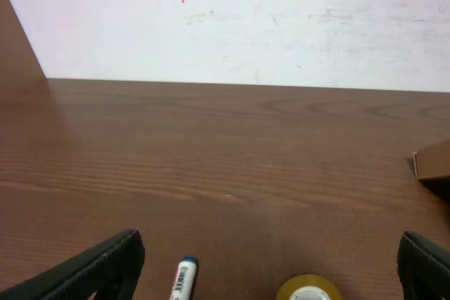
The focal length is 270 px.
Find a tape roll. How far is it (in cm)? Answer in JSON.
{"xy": [309, 287], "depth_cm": 21.4}
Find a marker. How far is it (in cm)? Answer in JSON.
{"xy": [183, 282], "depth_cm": 22.0}
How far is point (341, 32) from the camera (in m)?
0.488
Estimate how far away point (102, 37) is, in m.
0.546
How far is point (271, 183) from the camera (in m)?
0.339
